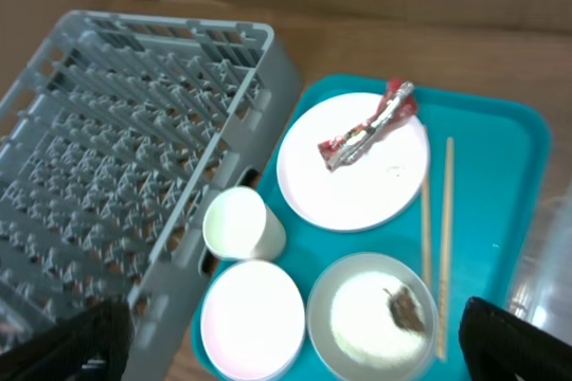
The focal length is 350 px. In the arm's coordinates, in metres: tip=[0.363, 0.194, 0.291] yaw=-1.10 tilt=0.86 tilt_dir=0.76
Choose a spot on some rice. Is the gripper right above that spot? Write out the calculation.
Rice: at (380, 345)
Going straight down, the gripper lands at: (384, 325)
Offset right in the image ~ -0.006 m
Offset up in the image ~ -0.019 m
Image right, in the arm's axes = (cos(yaw), sin(yaw)) = (cos(-1.10), sin(-1.10)) = (0.454, -0.891)
Image up, in the arm's axes = (-sin(yaw), cos(yaw)) = (0.891, 0.454)
Move = offset right * image right + offset up * image up = -0.006 * (0.454, -0.891) + (-0.019) * (0.891, 0.454) = (-0.020, -0.003) m
New position = tip + move = (0.363, 0.194) + (-0.020, -0.003) = (0.343, 0.191) m
Length of the move = sqrt((-0.020)**2 + (-0.003)**2) = 0.02022 m
Lined up (within 0.02 m)? 0.02022 >= 0.02, so no
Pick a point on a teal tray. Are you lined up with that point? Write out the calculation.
Teal tray: at (499, 131)
Going straight down, the gripper lands at: (384, 325)
Offset right in the image ~ 0.144 m
Offset up in the image ~ 0.203 m
Image right, in the arm's axes = (cos(yaw), sin(yaw)) = (cos(-1.10), sin(-1.10)) = (0.454, -0.891)
Image up, in the arm's axes = (-sin(yaw), cos(yaw)) = (0.891, 0.454)
Move = offset right * image right + offset up * image up = 0.144 * (0.454, -0.891) + 0.203 * (0.891, 0.454) = (0.246, -0.036) m
New position = tip + move = (0.363, 0.194) + (0.246, -0.036) = (0.609, 0.158) m
Length of the move = sqrt(0.246**2 + (-0.036)**2) = 0.249 m
Lined up (within 0.02 m)? 0.249 >= 0.02, so no
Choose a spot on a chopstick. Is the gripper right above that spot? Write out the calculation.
Chopstick: at (447, 218)
Going straight down, the gripper lands at: (384, 325)
Offset right in the image ~ 0.075 m
Offset up in the image ~ 0.107 m
Image right, in the arm's axes = (cos(yaw), sin(yaw)) = (cos(-1.10), sin(-1.10)) = (0.454, -0.891)
Image up, in the arm's axes = (-sin(yaw), cos(yaw)) = (0.891, 0.454)
Move = offset right * image right + offset up * image up = 0.075 * (0.454, -0.891) + 0.107 * (0.891, 0.454) = (0.129, -0.018) m
New position = tip + move = (0.363, 0.194) + (0.129, -0.018) = (0.492, 0.176) m
Length of the move = sqrt(0.129**2 + (-0.018)**2) = 0.130 m
Lined up (within 0.02 m)? 0.130 >= 0.02, so no
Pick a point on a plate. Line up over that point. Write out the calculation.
Plate: at (347, 199)
Going straight down, the gripper lands at: (384, 325)
Offset right in the image ~ -0.031 m
Offset up in the image ~ 0.140 m
Image right, in the arm's axes = (cos(yaw), sin(yaw)) = (cos(-1.10), sin(-1.10)) = (0.454, -0.891)
Image up, in the arm's axes = (-sin(yaw), cos(yaw)) = (0.891, 0.454)
Move = offset right * image right + offset up * image up = -0.031 * (0.454, -0.891) + 0.140 * (0.891, 0.454) = (0.111, 0.091) m
New position = tip + move = (0.363, 0.194) + (0.111, 0.091) = (0.474, 0.285) m
Length of the move = sqrt(0.111**2 + 0.091**2) = 0.144 m
Lined up before moving (within 0.02 m)? 0.144 >= 0.02, so no
